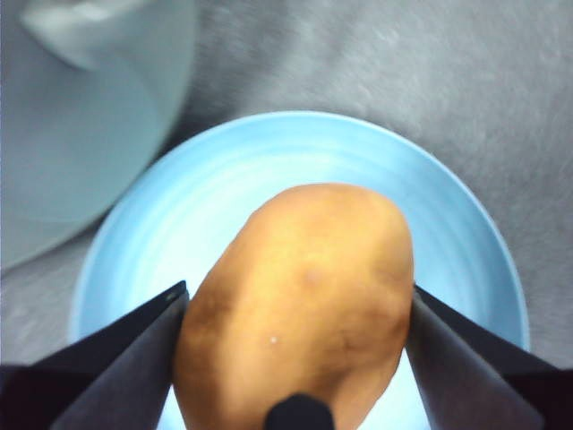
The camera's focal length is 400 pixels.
which of point [530, 32] and point [443, 184] does the camera see from farther away
point [530, 32]
Does point [501, 196] lie farther from the camera than point [92, 59]? Write 1 for yes and 0 for no.
1
Please report the distance between the lens and point [390, 320]. (in millimetres) Leave out the unit.
98
